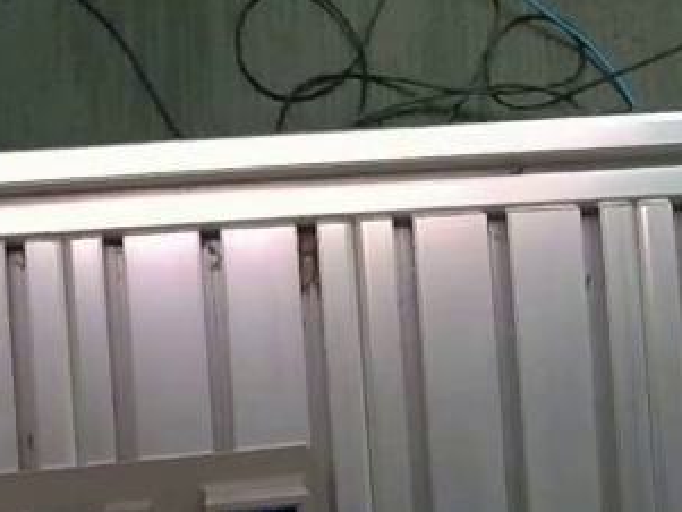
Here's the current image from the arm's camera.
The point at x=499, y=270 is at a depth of 38.9 cm.
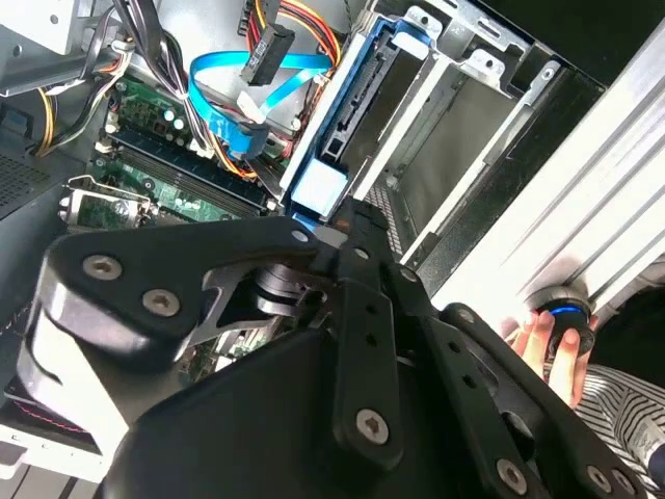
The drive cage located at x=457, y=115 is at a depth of 30.9 cm.
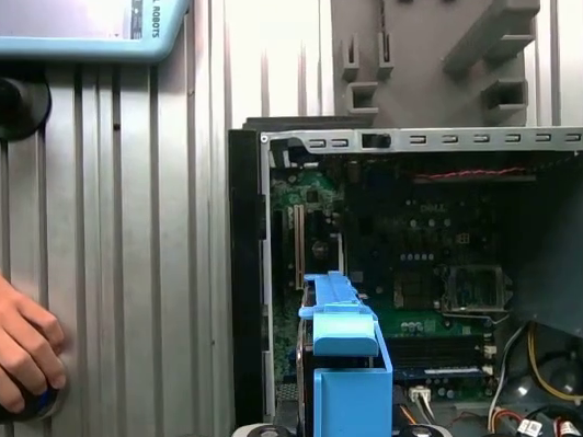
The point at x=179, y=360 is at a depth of 46.5 cm.
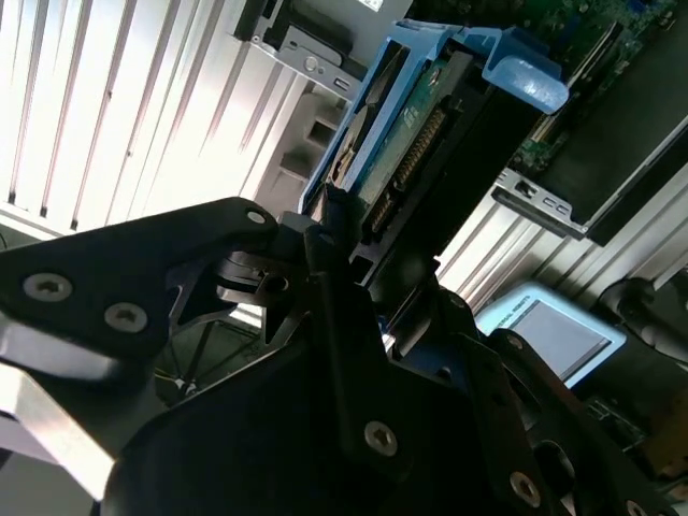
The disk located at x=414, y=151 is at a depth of 11.6 cm.
